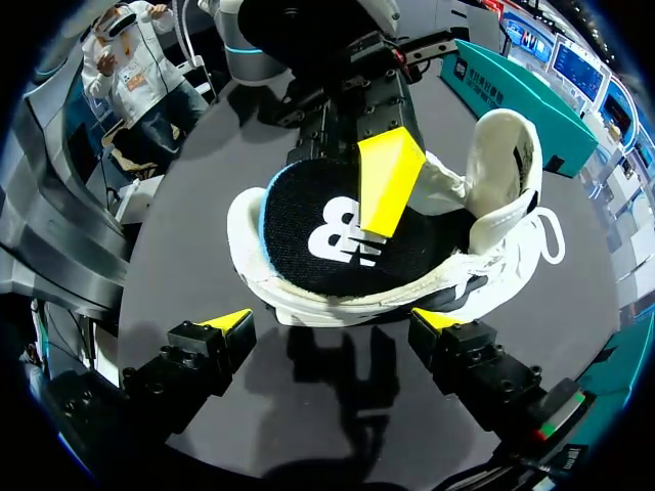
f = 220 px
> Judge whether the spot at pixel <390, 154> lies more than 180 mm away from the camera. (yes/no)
No.
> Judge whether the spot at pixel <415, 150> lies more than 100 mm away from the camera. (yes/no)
No.
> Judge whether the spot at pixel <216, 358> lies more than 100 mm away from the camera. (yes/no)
No.
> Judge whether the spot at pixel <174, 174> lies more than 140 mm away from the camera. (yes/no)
Yes.
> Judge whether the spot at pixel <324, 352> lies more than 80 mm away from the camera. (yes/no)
Yes.
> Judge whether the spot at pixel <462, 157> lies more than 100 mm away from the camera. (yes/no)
Yes.
